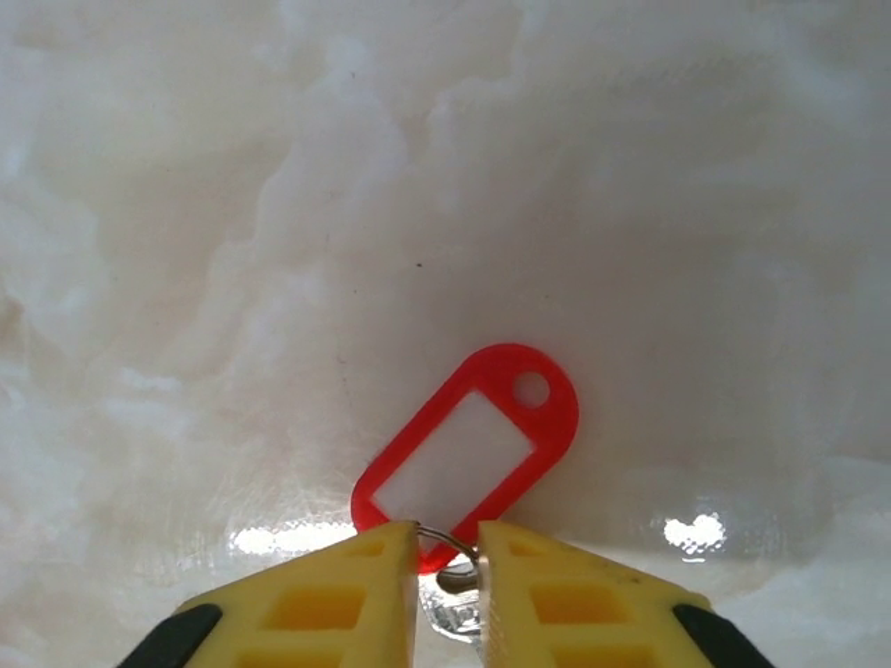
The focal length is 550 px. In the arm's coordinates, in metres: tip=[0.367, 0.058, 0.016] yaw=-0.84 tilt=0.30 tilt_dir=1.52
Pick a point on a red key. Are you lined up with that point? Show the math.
Red key: at (467, 452)
Spot straight below the gripper: (457, 523)
Offset right in the image ~ 0.001 m
Offset up in the image ~ 0.014 m
Image right, in the arm's axes = (cos(yaw), sin(yaw)) = (cos(-0.84), sin(-0.84)) = (0.667, -0.745)
Image up, in the arm's axes = (-sin(yaw), cos(yaw)) = (0.745, 0.667)
Move = offset right * image right + offset up * image up = 0.001 * (0.667, -0.745) + 0.014 * (0.745, 0.667) = (0.011, 0.009) m
Target = tip + move = (0.367, 0.058) + (0.011, 0.009) = (0.378, 0.067) m
Distance to move = sqrt(0.011**2 + 0.009**2) = 0.014 m
Lined up (within 0.02 m)? 0.014 < 0.02, so yes
